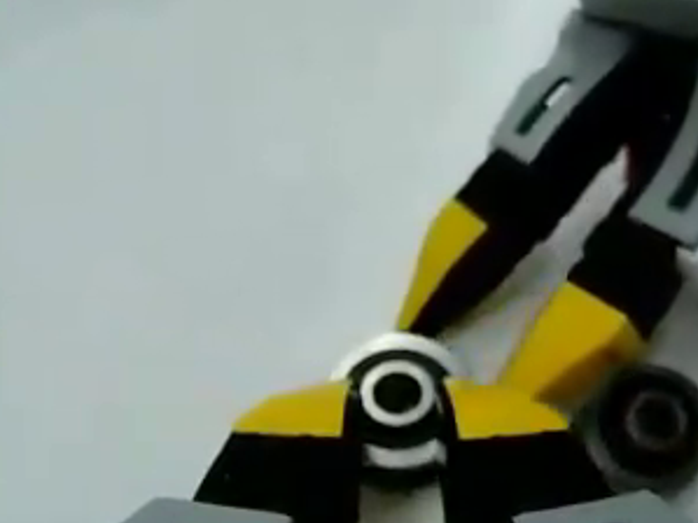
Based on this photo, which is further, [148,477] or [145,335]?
[145,335]

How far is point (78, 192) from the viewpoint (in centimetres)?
23.0

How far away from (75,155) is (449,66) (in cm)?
23.4

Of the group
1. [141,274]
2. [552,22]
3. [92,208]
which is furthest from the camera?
[552,22]

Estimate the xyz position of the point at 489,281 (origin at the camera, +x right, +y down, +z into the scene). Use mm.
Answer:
(47, 8, 162)

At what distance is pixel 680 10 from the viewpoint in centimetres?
10.2

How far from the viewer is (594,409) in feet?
0.406

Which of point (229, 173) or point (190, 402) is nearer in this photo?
point (190, 402)

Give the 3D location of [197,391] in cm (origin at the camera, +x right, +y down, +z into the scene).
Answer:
(-5.1, 4.5, 15.8)

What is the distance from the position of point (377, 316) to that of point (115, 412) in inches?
3.87

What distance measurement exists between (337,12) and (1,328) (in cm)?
32.5

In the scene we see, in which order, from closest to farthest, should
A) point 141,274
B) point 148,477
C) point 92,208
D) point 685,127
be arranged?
point 685,127 → point 148,477 → point 141,274 → point 92,208

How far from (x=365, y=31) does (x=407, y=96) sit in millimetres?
98

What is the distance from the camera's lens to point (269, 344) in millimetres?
169

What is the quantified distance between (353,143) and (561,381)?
0.159m

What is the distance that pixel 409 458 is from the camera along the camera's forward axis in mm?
126

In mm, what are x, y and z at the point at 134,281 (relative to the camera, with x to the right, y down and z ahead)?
(-88, 11, 191)

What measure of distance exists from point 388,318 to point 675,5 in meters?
0.136

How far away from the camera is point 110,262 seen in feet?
0.651

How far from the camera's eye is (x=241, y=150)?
0.796 feet

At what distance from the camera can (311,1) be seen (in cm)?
37.9

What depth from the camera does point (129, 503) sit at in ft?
0.432

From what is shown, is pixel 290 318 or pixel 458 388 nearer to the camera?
pixel 458 388
